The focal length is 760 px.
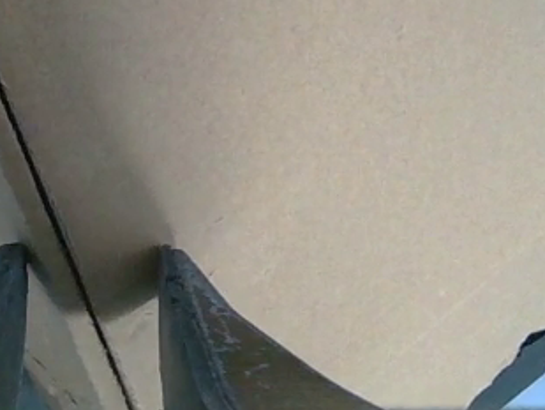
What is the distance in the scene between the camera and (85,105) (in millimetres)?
124

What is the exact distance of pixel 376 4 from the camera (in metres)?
0.166

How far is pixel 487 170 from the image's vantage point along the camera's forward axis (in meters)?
0.225

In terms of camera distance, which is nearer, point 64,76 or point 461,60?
point 64,76

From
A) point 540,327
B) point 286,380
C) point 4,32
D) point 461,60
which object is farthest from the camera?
point 540,327

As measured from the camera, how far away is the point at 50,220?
0.130 metres

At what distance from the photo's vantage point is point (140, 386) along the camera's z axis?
0.159 metres

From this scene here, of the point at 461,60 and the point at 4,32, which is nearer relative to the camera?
the point at 4,32

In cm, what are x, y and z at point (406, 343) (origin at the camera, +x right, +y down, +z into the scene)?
(3.7, 3.9, 23.1)

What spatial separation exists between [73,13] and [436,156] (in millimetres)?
114

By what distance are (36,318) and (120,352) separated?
2.0cm

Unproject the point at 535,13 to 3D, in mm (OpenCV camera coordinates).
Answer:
(67, -50, 212)

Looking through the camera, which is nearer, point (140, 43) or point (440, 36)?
point (140, 43)

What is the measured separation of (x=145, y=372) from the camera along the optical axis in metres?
0.159

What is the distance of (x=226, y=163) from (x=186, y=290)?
43 millimetres

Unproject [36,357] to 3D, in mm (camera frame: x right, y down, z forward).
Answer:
(-57, 37, 178)

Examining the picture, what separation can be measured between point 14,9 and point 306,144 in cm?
7.4

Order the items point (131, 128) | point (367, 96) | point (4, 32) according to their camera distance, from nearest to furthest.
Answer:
point (4, 32) → point (131, 128) → point (367, 96)

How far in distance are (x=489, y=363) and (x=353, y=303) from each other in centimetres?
9.6

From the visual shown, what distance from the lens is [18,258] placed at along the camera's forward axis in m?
0.127

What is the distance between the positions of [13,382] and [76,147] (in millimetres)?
40

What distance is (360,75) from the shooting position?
17.1 cm

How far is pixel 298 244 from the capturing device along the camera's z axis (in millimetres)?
177
